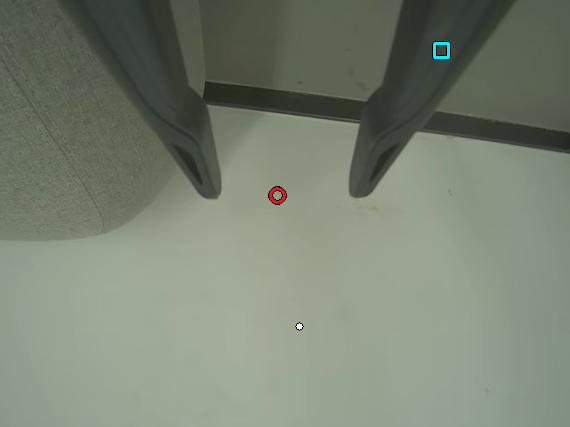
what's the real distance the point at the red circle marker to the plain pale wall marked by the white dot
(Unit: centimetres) 16.1
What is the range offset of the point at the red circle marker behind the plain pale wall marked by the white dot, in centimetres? 7.7
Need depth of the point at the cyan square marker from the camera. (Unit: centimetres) 6.3
